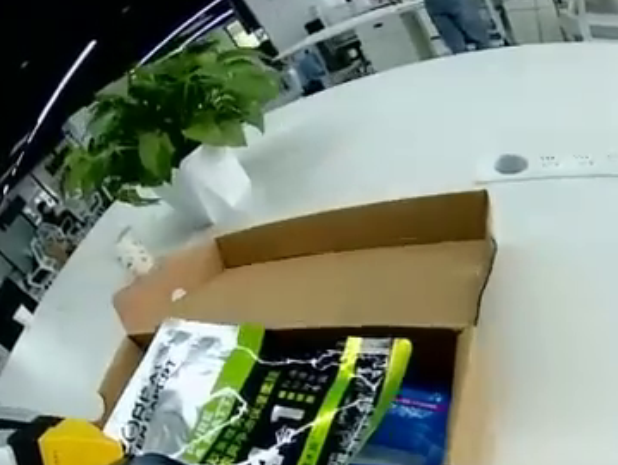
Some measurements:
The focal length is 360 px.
1. Where along the depth axis is the surface at (364, 453), counting from the camera in cm?
around 14.6 cm
2. So how far is the surface at (55, 252) from the surface at (136, 391) in cm?
around 533.1 cm
3. In this picture, how far from the camera is the surface at (55, 252) in cm?
around 424.2 cm
4. Estimate the camera's range to the surface at (357, 61). [cm]
around 403.7 cm
5. I'd like the distance from the camera to the surface at (136, 391). [cm]
around 17.6 cm
6. Compared with the surface at (98, 409), is the surface at (217, 426) farther from the camera? (yes/no)
no
